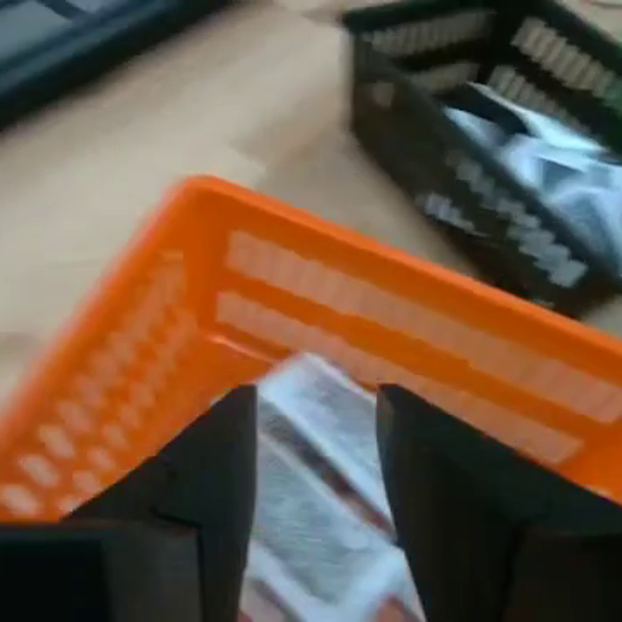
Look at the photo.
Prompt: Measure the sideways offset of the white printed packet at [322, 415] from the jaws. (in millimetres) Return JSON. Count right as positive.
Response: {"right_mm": 5}

